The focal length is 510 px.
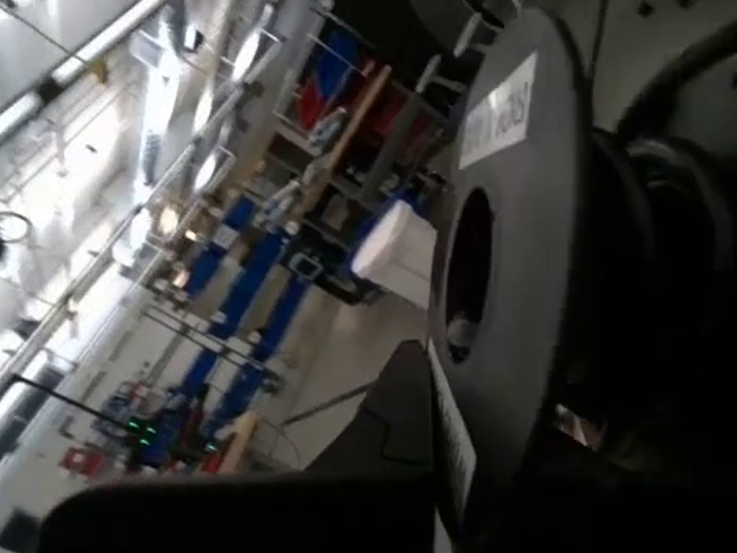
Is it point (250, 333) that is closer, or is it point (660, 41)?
point (660, 41)

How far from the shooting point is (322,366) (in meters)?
4.76

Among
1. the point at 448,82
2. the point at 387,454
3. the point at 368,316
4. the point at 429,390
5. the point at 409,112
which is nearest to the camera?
the point at 387,454

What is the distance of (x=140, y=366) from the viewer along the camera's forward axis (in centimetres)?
499.4

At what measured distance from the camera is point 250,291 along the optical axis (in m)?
5.23

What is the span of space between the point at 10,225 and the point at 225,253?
1.75m

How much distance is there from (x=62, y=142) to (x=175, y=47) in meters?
1.27

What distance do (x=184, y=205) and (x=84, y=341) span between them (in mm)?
1713

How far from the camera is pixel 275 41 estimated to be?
5.40 meters

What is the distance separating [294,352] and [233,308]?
32.88 inches

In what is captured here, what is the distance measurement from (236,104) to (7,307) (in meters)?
2.93

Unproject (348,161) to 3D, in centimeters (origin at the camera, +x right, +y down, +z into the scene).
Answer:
(-14.5, -85.0, 376.9)

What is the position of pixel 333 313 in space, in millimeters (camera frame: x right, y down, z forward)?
(-347, 381, 5260)

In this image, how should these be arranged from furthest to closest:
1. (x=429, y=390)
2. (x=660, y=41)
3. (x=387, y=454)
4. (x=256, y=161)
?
(x=256, y=161) → (x=660, y=41) → (x=429, y=390) → (x=387, y=454)

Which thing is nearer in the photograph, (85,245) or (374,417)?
(374,417)

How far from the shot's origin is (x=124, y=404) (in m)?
4.85

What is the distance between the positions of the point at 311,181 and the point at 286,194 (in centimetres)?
43.0

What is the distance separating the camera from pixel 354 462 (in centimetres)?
5.9

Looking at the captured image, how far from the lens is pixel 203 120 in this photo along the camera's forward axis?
18.090 feet

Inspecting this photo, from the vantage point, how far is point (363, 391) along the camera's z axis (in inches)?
135.45

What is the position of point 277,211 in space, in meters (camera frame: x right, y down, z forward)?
(-0.710, -0.512, 4.042)

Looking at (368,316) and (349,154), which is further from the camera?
(368,316)

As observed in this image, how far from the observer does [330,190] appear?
3832 millimetres
